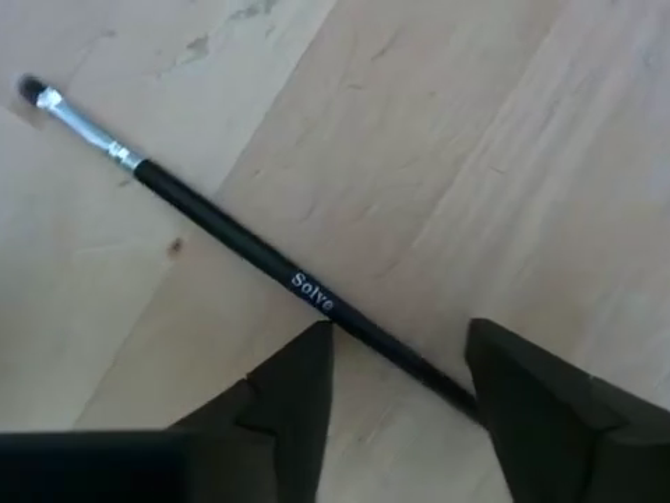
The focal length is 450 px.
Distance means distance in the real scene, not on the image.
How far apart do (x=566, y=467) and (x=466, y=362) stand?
0.034m

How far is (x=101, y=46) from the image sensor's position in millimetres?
100

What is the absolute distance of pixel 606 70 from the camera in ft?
0.293

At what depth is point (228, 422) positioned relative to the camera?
61mm

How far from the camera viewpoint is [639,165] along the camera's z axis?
90mm

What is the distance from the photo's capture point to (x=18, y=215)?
105 mm

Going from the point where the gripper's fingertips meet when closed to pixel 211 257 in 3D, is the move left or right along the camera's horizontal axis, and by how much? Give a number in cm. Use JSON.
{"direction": "left", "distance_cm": 4.3}

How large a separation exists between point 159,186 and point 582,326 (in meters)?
0.095

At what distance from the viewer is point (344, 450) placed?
0.328ft

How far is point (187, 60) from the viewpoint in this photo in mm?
98

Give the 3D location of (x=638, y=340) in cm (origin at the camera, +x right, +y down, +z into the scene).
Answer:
(6.5, 1.9, 9.2)

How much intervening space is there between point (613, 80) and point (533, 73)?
0.016 metres

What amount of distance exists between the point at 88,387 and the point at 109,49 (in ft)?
0.247

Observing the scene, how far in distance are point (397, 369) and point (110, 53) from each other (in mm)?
92

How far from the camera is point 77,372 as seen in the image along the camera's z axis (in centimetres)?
10.5

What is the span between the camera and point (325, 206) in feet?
0.319

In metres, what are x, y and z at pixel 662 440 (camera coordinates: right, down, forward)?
(0.037, 0.021, 0.048)

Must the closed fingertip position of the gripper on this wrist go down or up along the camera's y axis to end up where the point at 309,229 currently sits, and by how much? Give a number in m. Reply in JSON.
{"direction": "up", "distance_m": 0.025}

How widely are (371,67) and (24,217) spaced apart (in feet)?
0.275

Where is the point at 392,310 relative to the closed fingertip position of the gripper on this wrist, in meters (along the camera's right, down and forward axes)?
(-0.003, -0.007, -0.012)

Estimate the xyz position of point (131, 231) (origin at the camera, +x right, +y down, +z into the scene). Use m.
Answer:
(-0.045, -0.004, 0.102)

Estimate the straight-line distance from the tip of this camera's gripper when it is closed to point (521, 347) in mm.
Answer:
31
